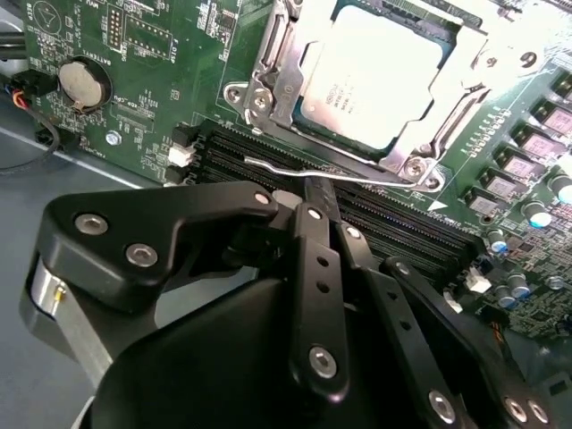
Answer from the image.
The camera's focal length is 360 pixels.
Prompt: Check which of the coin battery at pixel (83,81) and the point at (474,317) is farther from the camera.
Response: The point at (474,317) is the more distant one.

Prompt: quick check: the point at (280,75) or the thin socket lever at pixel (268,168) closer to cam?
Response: The point at (280,75).

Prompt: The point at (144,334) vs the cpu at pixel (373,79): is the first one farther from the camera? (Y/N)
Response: N

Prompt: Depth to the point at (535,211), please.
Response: Somewhere near 14.8 cm.

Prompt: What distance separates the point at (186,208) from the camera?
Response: 9.2 cm from the camera.

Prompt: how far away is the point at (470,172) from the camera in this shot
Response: That's 15.1 cm.

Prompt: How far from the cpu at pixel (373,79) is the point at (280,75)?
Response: Best guess: 3.5 cm.

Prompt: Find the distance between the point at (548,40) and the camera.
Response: 11.8 cm, roughly.

